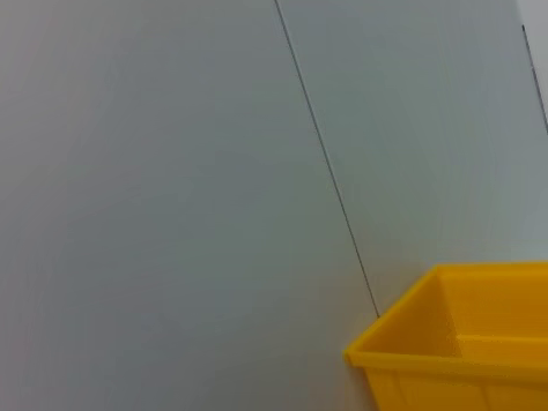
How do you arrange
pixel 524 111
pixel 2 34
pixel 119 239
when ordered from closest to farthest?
pixel 2 34, pixel 119 239, pixel 524 111

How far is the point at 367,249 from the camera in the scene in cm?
50.7

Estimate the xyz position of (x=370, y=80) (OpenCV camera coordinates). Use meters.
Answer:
(0.072, -0.094, 0.528)

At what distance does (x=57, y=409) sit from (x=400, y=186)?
1.058 ft

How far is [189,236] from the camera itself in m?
0.380

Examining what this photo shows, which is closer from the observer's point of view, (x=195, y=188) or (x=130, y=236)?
(x=130, y=236)

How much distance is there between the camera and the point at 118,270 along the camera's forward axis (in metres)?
0.345

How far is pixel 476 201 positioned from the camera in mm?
646

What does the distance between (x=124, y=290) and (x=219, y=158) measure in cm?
9.8

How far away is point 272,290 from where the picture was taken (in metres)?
0.426

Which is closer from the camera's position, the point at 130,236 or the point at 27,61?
the point at 27,61

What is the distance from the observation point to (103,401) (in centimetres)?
33.3

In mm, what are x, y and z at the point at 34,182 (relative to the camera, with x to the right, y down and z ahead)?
(-106, -10, 316)

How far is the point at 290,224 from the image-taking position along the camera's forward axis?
444 mm

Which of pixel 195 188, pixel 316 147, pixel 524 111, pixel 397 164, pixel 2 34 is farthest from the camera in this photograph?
pixel 524 111

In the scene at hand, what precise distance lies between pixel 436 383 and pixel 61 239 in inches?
9.71

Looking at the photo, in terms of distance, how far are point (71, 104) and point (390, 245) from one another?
0.280 metres

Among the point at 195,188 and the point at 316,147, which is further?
the point at 316,147

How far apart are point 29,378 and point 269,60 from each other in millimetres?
238

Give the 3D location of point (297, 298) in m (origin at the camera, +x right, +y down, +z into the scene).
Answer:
(0.015, 0.059, 0.443)

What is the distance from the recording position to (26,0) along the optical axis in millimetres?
320

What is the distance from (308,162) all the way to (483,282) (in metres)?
0.179

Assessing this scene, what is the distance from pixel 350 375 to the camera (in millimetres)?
477
